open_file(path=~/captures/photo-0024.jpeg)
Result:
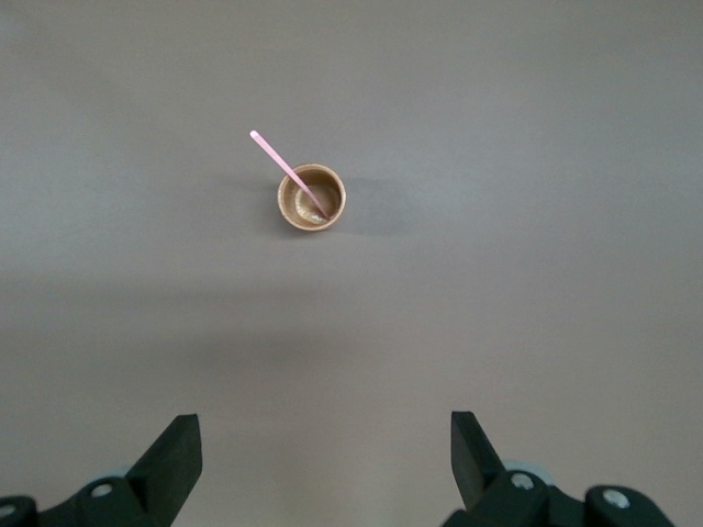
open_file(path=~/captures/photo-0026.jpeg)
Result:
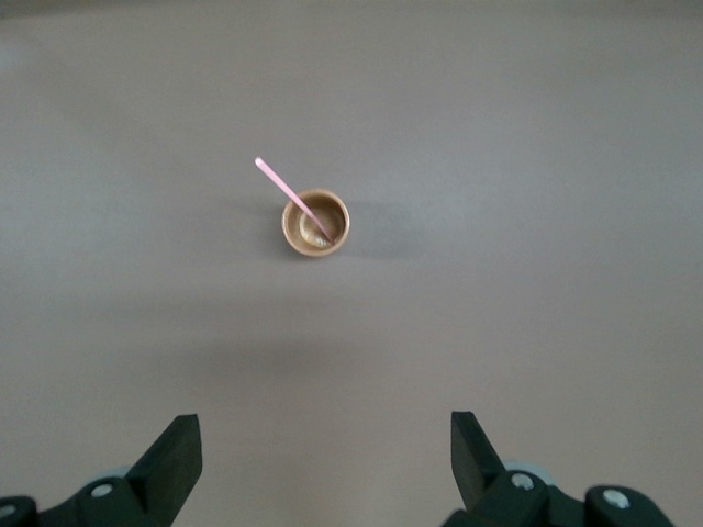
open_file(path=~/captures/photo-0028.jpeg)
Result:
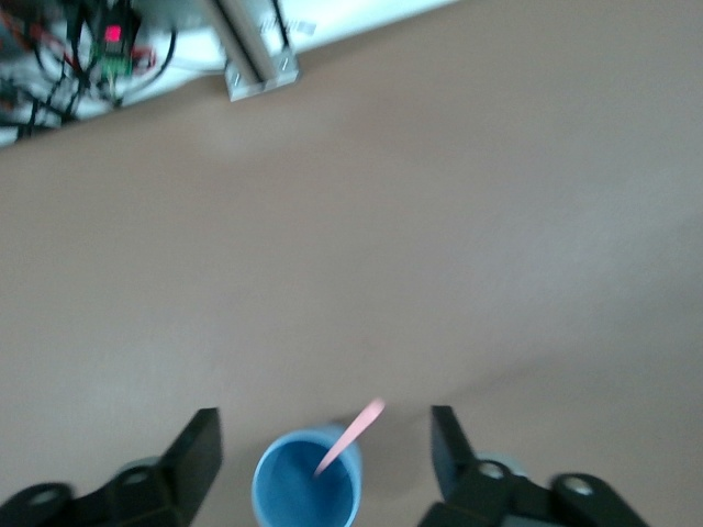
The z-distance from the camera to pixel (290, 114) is 47.0 centimetres.
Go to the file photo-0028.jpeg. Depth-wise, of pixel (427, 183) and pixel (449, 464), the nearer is pixel (449, 464).
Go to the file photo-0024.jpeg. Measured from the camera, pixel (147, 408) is 67.4 centimetres away.
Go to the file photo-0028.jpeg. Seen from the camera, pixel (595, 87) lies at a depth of 43.6 centimetres.
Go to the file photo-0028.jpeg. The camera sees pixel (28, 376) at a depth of 45.7 centimetres.
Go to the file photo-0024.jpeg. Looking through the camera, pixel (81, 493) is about 10.4 centimetres away.
